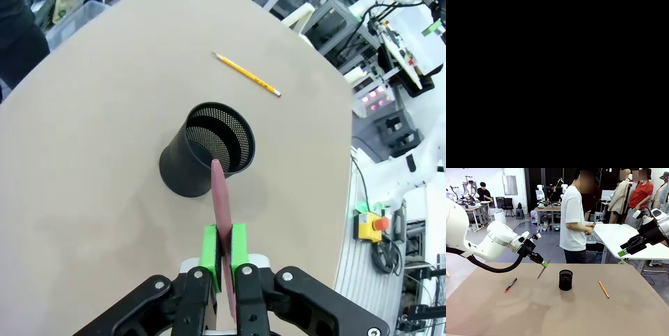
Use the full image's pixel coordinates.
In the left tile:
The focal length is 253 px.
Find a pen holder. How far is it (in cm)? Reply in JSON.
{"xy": [207, 151], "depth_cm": 33.4}
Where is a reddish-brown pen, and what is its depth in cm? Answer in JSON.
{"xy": [222, 203], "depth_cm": 13.8}
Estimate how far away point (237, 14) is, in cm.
52.5
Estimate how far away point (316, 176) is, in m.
0.464
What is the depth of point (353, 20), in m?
1.632
